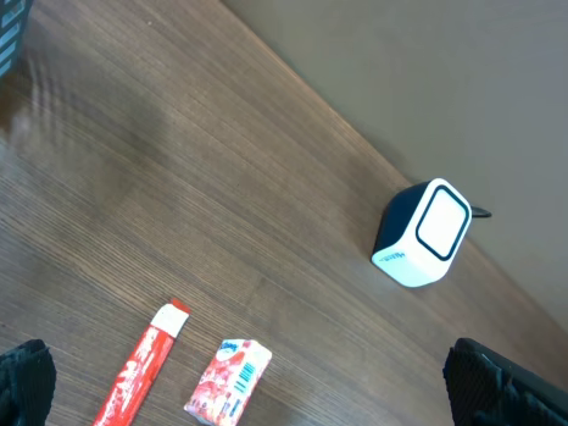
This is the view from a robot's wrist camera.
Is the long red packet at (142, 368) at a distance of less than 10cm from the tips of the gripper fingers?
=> No
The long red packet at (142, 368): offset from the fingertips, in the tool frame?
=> 9.2cm left, 18.5cm down, 17.2cm forward
